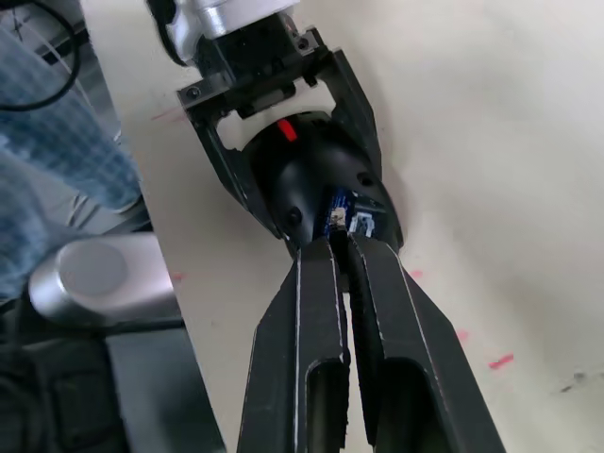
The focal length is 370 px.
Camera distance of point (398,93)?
about 9.0 in
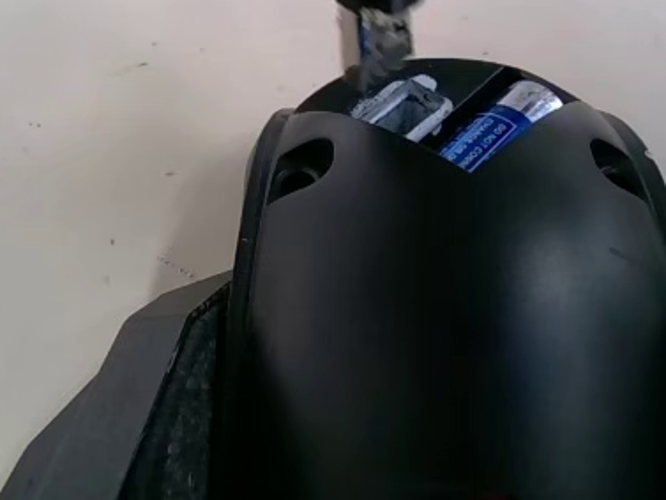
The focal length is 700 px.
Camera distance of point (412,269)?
about 3.1 in
